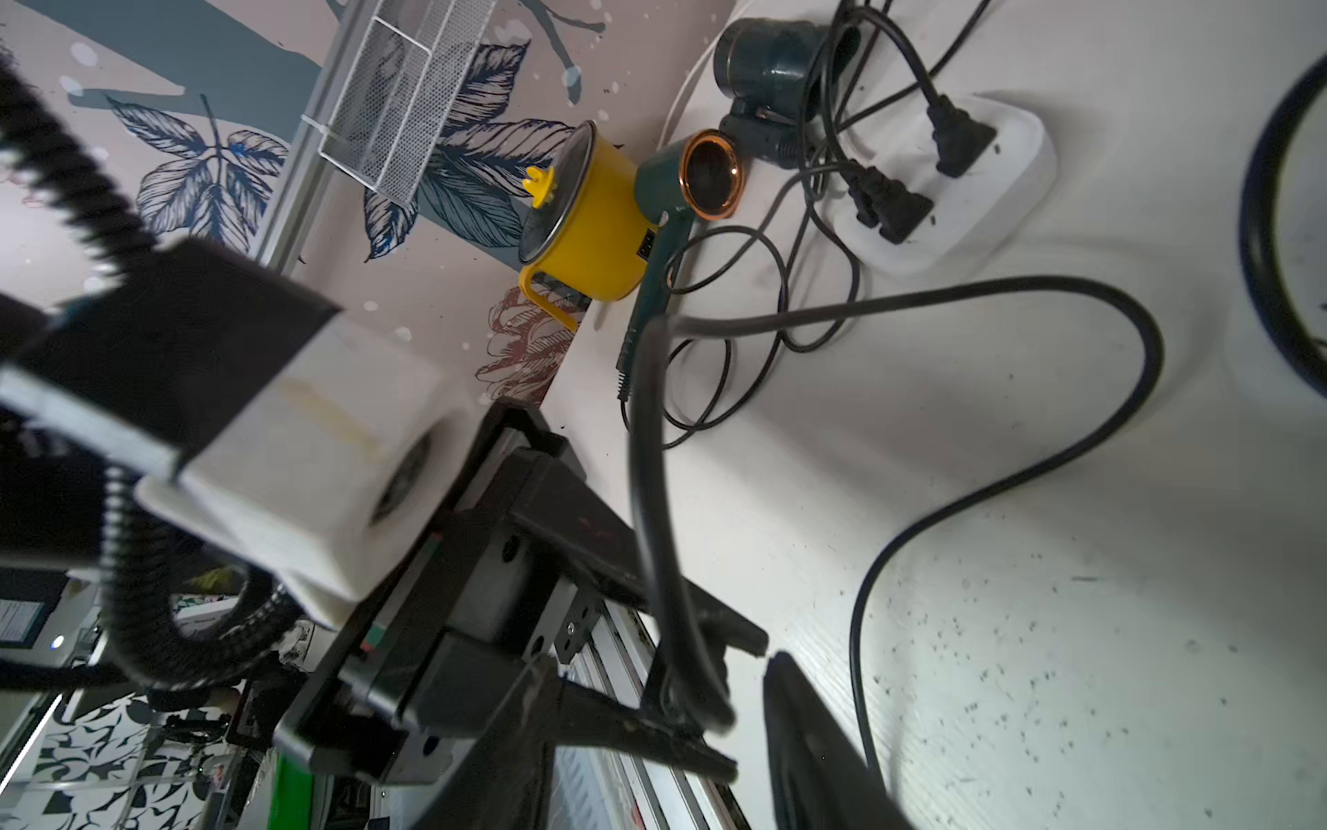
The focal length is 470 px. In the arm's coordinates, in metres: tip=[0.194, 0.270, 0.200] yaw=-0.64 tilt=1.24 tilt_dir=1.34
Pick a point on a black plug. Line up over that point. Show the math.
Black plug: at (965, 136)
Where the gripper would land: (997, 713)
Gap right in the image ≈ 0.087 m (measured parallel to the ground, though from here the point appears left of the landing spot)
Gap up in the image ≈ 0.237 m
Image right, in the arm's axes = (cos(yaw), sin(yaw)) = (cos(-0.64), sin(-0.64)) = (0.802, -0.597)
Image up, in the arm's axes = (-sin(yaw), cos(yaw)) = (0.597, 0.802)
Move = gap right * image right + gap up * image up = 0.087 * (0.802, -0.597) + 0.237 * (0.597, 0.802) = (0.211, 0.138) m
Goal = tip + move = (0.194, 0.270) + (0.211, 0.138) = (0.405, 0.408) m
Length of the move = sqrt(0.211^2 + 0.138^2) = 0.252 m
Lined up before moving (within 0.02 m)? 0.252 >= 0.02, so no
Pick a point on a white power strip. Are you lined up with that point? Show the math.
White power strip: at (983, 203)
Where the gripper would land: (997, 713)
Gap right in the image ≈ 0.080 m (measured parallel to the ground, though from here the point appears left of the landing spot)
Gap up in the image ≈ 0.209 m
Image right, in the arm's axes = (cos(yaw), sin(yaw)) = (cos(-0.64), sin(-0.64)) = (0.802, -0.597)
Image up, in the arm's axes = (-sin(yaw), cos(yaw)) = (0.597, 0.802)
Move = gap right * image right + gap up * image up = 0.080 * (0.802, -0.597) + 0.209 * (0.597, 0.802) = (0.189, 0.120) m
Goal = tip + move = (0.194, 0.270) + (0.189, 0.120) = (0.383, 0.390) m
Length of the move = sqrt(0.189^2 + 0.120^2) = 0.224 m
Lined up (within 0.02 m)? 0.224 >= 0.02, so no
